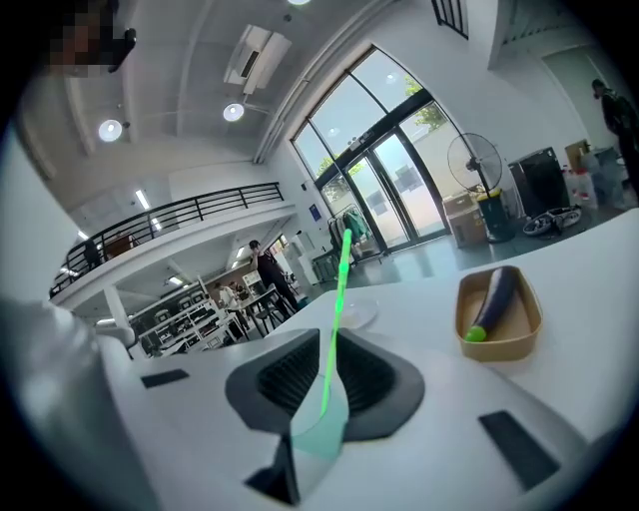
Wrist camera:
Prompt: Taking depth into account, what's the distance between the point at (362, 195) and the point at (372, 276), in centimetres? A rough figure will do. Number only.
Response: 211

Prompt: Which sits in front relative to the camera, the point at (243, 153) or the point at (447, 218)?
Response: point at (447, 218)

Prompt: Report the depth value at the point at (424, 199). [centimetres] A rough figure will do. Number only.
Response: 277

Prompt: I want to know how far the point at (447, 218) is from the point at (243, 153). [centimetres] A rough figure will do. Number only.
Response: 619

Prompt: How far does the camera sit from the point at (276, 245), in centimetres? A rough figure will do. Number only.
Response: 618

